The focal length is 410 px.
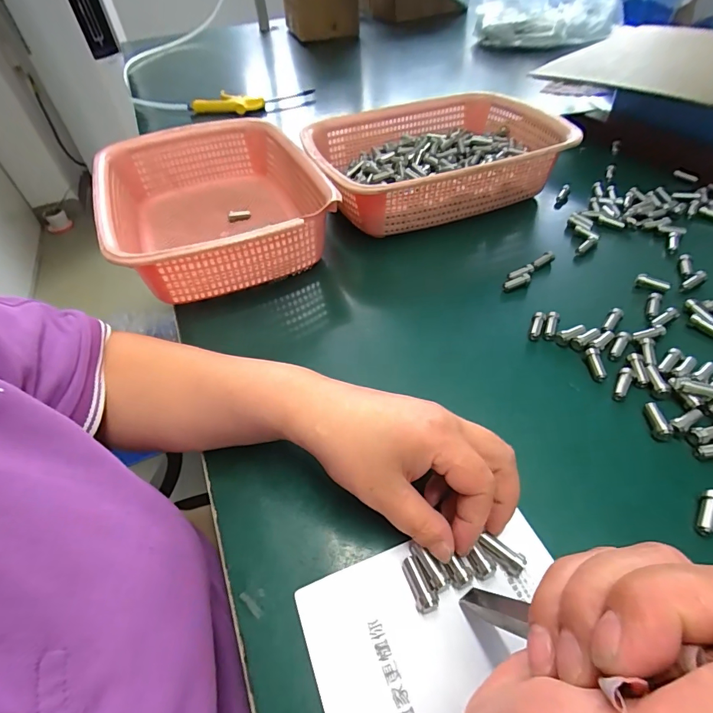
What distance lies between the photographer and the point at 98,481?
206 millimetres

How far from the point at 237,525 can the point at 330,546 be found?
6.1cm

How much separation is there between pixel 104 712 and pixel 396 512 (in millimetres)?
144

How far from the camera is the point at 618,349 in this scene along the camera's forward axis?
0.324m

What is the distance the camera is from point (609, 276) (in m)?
0.399

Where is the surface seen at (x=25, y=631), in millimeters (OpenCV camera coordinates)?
(-123, 103, 153)

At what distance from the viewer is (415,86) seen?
995 mm

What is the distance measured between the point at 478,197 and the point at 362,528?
0.372 meters

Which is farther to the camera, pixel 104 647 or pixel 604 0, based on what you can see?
pixel 604 0

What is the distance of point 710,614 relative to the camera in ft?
0.315

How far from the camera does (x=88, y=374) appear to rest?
0.260 m

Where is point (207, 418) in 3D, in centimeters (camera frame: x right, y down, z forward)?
(-9.1, 3.8, 25.1)

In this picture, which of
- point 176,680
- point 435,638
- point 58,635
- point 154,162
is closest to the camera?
point 58,635

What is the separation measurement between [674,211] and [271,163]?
0.486 m

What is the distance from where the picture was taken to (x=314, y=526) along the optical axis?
9.94 inches

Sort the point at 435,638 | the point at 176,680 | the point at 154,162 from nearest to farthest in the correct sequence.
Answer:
the point at 176,680 → the point at 435,638 → the point at 154,162

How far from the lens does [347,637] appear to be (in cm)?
21.0

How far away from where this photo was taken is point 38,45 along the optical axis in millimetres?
1824

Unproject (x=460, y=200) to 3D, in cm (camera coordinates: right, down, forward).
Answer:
(11.3, -17.1, 44.8)

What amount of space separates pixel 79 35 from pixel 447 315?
235.1 cm

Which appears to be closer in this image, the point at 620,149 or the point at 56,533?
the point at 56,533

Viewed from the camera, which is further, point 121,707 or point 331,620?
point 331,620

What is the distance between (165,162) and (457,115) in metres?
0.398
